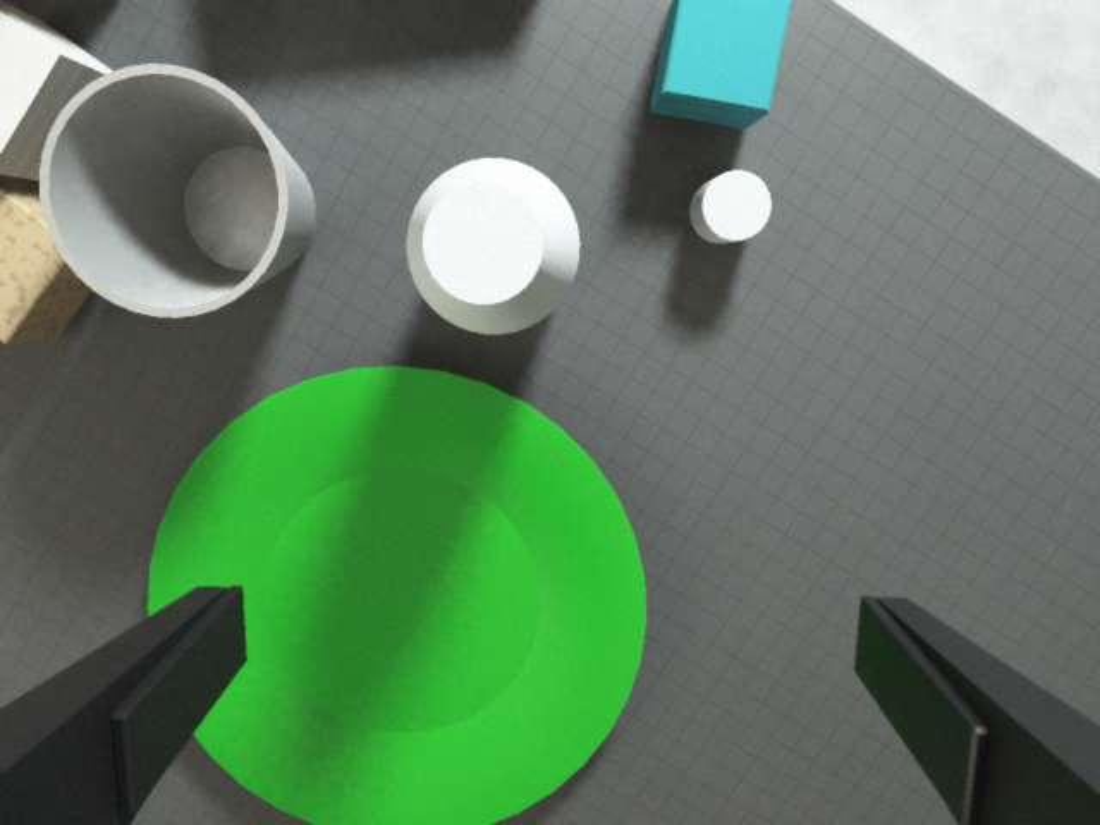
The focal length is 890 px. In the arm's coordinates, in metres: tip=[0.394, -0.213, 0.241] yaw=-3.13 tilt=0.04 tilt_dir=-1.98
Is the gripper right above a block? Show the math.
Block: at (721, 61)
Going straight down, the gripper lands at: (546, 406)
Error right in the picture ≈ 0.062 m
Error up in the picture ≈ 0.132 m
Picture right, in the arm's axes = (cos(yaw), sin(yaw)) = (cos(-3.13), sin(-3.13)) = (-1.000, -0.012)
Picture up, in the arm's axes = (-sin(yaw), cos(yaw)) = (0.012, -1.000)
Move = error right * picture right + error up * picture up = 0.062 * (-1.000, -0.012) + 0.132 * (0.012, -1.000) = (-0.060, -0.133) m
Goal = tip + move = (0.394, -0.213) + (-0.060, -0.133) = (0.334, -0.346) m
Distance to move = sqrt((-0.060)^2 + (-0.133)^2) = 0.146 m
Lined up (within 0.02 m)? 0.146 >= 0.02, so no
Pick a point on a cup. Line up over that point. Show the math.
Cup: at (171, 191)
Going straight down, the gripper lands at: (546, 406)
Error right in the picture ≈ -0.149 m
Error up in the picture ≈ 0.087 m
Picture right, in the arm's axes = (cos(yaw), sin(yaw)) = (cos(-3.13), sin(-3.13)) = (-1.000, -0.012)
Picture up, in the arm's axes = (-sin(yaw), cos(yaw)) = (0.012, -1.000)
Move = error right * picture right + error up * picture up = -0.149 * (-1.000, -0.012) + 0.087 * (0.012, -1.000) = (0.150, -0.085) m
Goal = tip + move = (0.394, -0.213) + (0.150, -0.085) = (0.544, -0.298) m
Distance to move = sqrt(0.150^2 + (-0.085)^2) = 0.172 m
Already lined up (within 0.02 m)? 0.172 >= 0.02, so no
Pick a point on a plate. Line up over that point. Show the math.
Plate: at (408, 598)
Going straight down, the gripper lands at: (546, 406)
Error right in the picture ≈ -0.060 m
Error up in the picture ≈ -0.085 m
Picture right, in the arm's axes = (cos(yaw), sin(yaw)) = (cos(-3.13), sin(-3.13)) = (-1.000, -0.012)
Picture up, in the arm's axes = (-sin(yaw), cos(yaw)) = (0.012, -1.000)
Move = error right * picture right + error up * picture up = -0.060 * (-1.000, -0.012) + (-0.085) * (0.012, -1.000) = (0.059, 0.086) m
Goal = tip + move = (0.394, -0.213) + (0.059, 0.086) = (0.453, -0.127) m
Distance to move = sqrt(0.059^2 + 0.086^2) = 0.104 m
Already lined up (within 0.02 m)? 0.104 >= 0.02, so no
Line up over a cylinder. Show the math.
Cylinder: at (731, 207)
Going straight down, the gripper lands at: (546, 406)
Error right in the picture ≈ 0.069 m
Error up in the picture ≈ 0.081 m
Picture right, in the arm's axes = (cos(yaw), sin(yaw)) = (cos(-3.13), sin(-3.13)) = (-1.000, -0.012)
Picture up, in the arm's axes = (-sin(yaw), cos(yaw)) = (0.012, -1.000)
Move = error right * picture right + error up * picture up = 0.069 * (-1.000, -0.012) + 0.081 * (0.012, -1.000) = (-0.068, -0.082) m
Goal = tip + move = (0.394, -0.213) + (-0.068, -0.082) = (0.326, -0.295) m
Distance to move = sqrt((-0.068)^2 + (-0.082)^2) = 0.107 m
Already lined up (within 0.02 m)? 0.107 >= 0.02, so no
